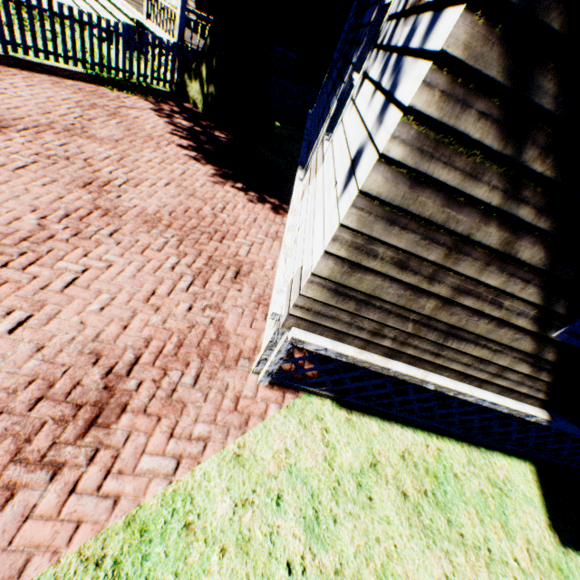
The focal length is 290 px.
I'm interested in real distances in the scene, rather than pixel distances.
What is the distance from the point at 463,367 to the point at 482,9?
2647 millimetres

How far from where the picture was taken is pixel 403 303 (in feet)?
7.66

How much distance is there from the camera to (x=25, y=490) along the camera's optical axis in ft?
6.73

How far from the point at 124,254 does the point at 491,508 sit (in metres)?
5.47

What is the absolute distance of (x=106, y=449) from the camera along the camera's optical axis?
7.81ft

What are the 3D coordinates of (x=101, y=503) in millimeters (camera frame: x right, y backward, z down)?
(-1396, -2152, 1584)

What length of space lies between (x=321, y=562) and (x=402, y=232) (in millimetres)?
2732

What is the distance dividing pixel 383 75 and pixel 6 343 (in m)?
3.91

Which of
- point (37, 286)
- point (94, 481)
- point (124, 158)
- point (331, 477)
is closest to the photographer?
point (94, 481)

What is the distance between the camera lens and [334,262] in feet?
7.00

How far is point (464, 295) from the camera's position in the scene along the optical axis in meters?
2.23

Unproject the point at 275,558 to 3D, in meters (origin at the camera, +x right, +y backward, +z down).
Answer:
(-0.11, -2.32, 2.15)

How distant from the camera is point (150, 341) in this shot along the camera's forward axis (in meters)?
3.18

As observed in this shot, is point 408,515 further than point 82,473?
Yes

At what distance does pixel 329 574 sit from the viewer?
7.79 feet

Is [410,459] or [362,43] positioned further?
[362,43]

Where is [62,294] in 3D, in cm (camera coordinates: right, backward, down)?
(-249, -318, 4)

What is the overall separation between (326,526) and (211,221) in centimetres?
455

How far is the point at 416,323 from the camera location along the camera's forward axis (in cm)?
247

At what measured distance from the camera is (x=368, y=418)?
3.56 m

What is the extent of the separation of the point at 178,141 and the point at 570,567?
952 centimetres

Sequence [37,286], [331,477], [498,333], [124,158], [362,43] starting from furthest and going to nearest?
1. [124,158]
2. [362,43]
3. [37,286]
4. [331,477]
5. [498,333]

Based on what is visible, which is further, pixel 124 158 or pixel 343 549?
pixel 124 158
